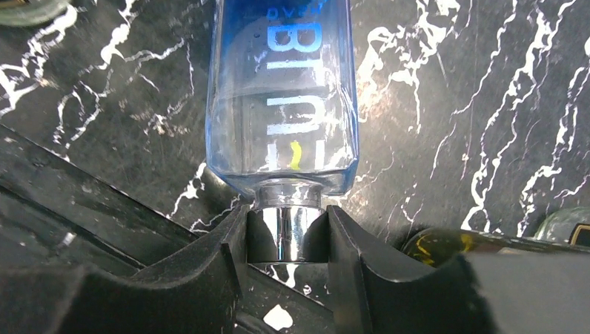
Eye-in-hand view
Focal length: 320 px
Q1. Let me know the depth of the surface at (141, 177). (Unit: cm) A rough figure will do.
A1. Approx. 21 cm.

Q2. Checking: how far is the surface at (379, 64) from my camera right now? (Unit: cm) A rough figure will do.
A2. Approx. 26 cm.

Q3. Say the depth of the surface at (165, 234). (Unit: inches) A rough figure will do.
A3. Approx. 9 in.

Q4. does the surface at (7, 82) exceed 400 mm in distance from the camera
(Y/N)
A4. N.

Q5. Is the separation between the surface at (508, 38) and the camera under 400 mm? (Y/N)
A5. Y.

